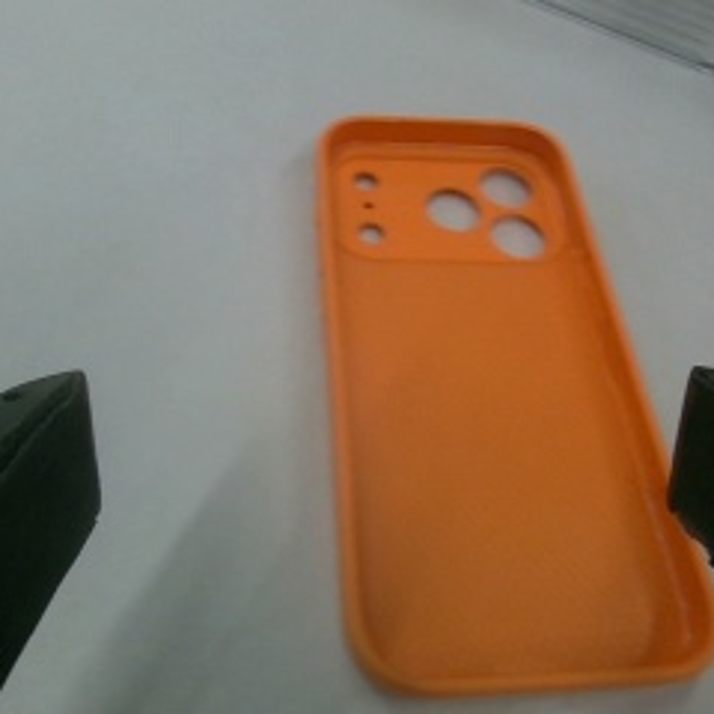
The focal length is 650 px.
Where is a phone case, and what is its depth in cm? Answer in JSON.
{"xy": [525, 581], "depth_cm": 13.3}
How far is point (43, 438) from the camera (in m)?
0.07
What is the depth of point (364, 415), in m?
0.15
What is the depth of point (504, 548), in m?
0.14
